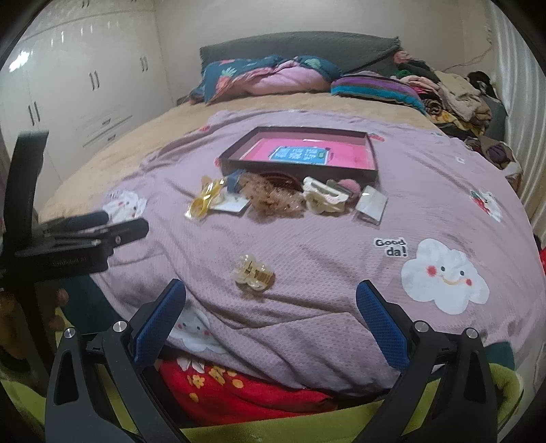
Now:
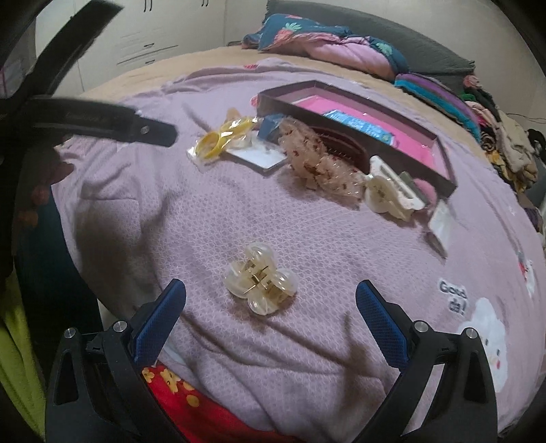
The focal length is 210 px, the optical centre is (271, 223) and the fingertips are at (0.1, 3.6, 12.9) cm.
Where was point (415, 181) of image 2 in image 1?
[339, 182]
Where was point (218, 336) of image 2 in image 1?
[238, 312]
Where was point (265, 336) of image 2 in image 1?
[265, 303]
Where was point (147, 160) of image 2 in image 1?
[159, 227]
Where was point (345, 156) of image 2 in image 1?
[286, 185]
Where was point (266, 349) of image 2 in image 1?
[267, 310]
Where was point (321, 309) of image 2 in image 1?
[291, 279]
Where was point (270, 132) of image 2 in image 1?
[234, 186]
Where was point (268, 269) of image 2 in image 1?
[253, 262]
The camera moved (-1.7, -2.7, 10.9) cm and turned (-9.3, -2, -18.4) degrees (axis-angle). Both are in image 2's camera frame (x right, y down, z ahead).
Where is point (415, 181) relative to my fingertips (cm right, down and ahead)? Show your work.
In image 1: (339, 182)
Lens distortion: too large to triangulate
Depth: about 18.4 cm
Right of the camera: about 15.5 cm
Down from the camera: about -4.6 cm
From the fingertips = (right, down, depth) - fingertips = (15.5, -4.6, 18.4) - (0.1, 3.6, 12.9) = (15.4, -8.2, 5.5) cm
Between the fingers? no
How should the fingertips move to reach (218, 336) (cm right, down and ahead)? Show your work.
In image 1: (238, 312)
Lens distortion: large, but it mostly cancels out here
Corrected for the turn = (238, 312) rotated by (9.3, 2, 18.4) degrees = (227, 261)
Shift in y = 261 - 336 = -75 px
Pixels from centre = 261 - 223 = 38 px
Depth = (focal length * move down - pixels from centre * move ahead) / shift = (210 * (-2.7) - 38 * 10.9) / (-75) = (-567 - 414.2) / (-75) = -981.2 / (-75) = 13.1 cm
Right of the camera: about -3.8 cm
Down from the camera: about 8.1 cm
From the fingertips = (right, down, depth) - fingertips = (-3.8, 8.1, 13.1) - (0.1, 3.6, 12.9) = (-3.9, 4.5, 0.2) cm
Between the fingers? no
